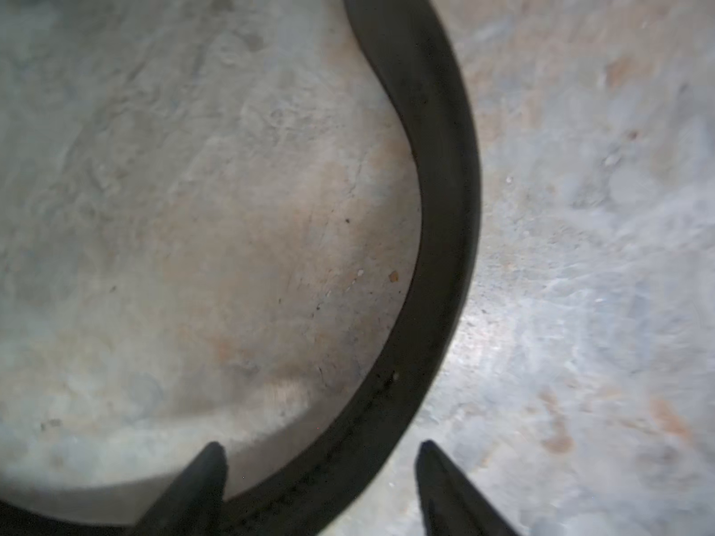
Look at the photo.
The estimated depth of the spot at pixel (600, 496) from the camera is 135 mm.
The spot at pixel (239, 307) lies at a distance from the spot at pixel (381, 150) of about 69 mm.
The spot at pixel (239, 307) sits 103 mm from the camera.
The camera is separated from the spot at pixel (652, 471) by 135 mm.
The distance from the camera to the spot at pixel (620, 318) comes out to 120 mm.
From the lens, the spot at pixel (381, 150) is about 99 mm away.
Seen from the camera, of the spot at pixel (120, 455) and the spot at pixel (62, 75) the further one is the spot at pixel (120, 455).
